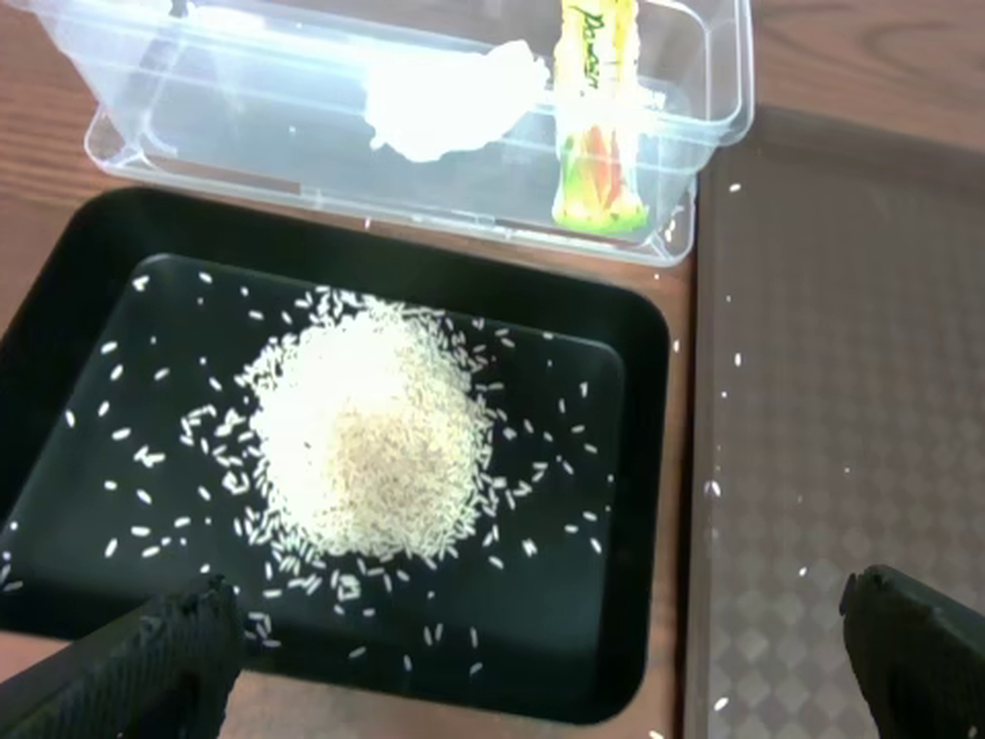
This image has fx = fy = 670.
Am I to the right of the brown tray at pixel column 940, row 409, meaning I should slide left?
Answer:
no
Quick check: fingertips to the matte black tray at pixel column 21, row 469, along the approach axis, how far?
Answer:
about 15.7 centimetres
How far do I shift left or right to line up with the matte black tray at pixel column 21, row 469?
Answer:
left 21.5 centimetres
How far away along the pointing direction is the brown tray at pixel column 940, row 409 from the gripper fingertips?
Answer:
about 24.4 centimetres
